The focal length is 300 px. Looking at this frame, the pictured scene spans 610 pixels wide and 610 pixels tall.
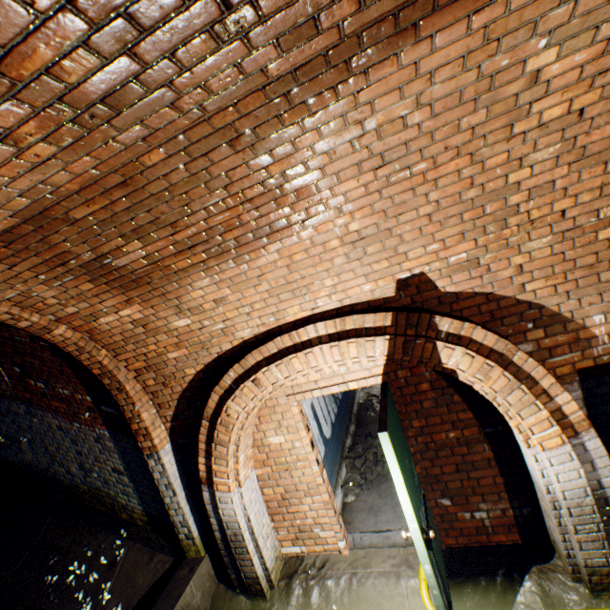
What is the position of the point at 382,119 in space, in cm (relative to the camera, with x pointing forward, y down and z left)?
(174, -106, -44)

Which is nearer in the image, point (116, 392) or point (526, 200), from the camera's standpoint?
point (526, 200)

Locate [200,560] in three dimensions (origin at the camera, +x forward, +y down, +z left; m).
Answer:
(3.98, 3.34, 1.36)

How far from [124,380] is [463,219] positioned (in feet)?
13.2

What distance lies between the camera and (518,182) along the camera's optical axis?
2.20m

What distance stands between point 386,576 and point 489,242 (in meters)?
3.73

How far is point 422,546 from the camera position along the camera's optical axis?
251 centimetres

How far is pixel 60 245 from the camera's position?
2232mm

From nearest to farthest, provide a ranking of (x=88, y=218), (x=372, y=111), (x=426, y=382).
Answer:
(x=372, y=111)
(x=88, y=218)
(x=426, y=382)

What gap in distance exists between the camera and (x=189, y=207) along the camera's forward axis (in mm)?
2111

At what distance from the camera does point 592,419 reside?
9.25 ft

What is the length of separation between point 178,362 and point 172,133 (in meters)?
2.84

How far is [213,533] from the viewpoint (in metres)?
4.21

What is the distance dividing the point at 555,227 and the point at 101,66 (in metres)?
3.00

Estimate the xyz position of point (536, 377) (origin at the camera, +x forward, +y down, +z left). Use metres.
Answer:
(2.61, 0.62, -1.98)

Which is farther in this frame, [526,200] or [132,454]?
[132,454]

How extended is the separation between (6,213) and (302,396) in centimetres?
302

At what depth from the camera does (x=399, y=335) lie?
2816mm

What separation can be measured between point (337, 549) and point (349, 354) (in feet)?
9.30

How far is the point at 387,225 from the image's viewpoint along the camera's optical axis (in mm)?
2441

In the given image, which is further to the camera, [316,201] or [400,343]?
[400,343]

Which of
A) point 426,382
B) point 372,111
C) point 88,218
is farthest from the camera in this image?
point 426,382

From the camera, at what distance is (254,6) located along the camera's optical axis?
916 mm
